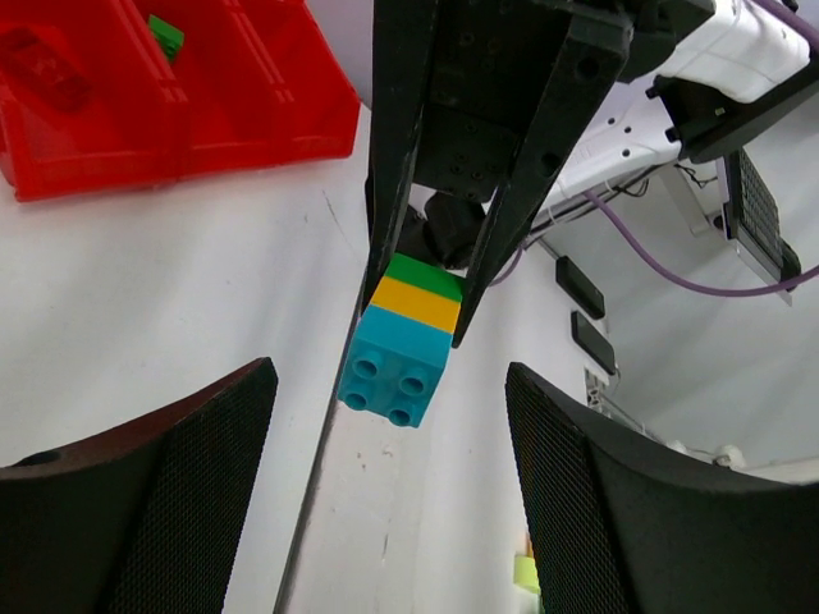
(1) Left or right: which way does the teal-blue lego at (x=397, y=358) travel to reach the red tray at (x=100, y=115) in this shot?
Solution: left
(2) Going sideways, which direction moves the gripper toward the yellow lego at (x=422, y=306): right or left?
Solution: right
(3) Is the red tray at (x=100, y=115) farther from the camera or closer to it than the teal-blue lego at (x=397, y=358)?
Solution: farther
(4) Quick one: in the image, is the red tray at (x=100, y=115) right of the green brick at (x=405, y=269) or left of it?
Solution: left
